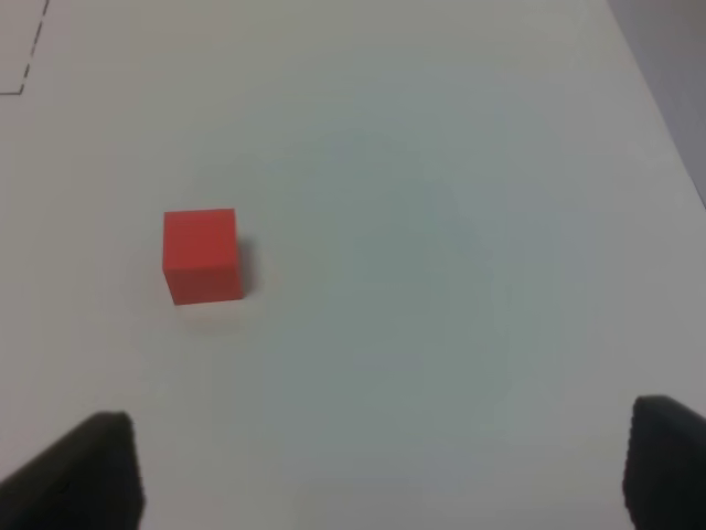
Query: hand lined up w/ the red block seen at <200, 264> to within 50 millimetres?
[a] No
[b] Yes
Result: a
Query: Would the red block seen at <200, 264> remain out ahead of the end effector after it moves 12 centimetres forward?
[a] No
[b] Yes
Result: b
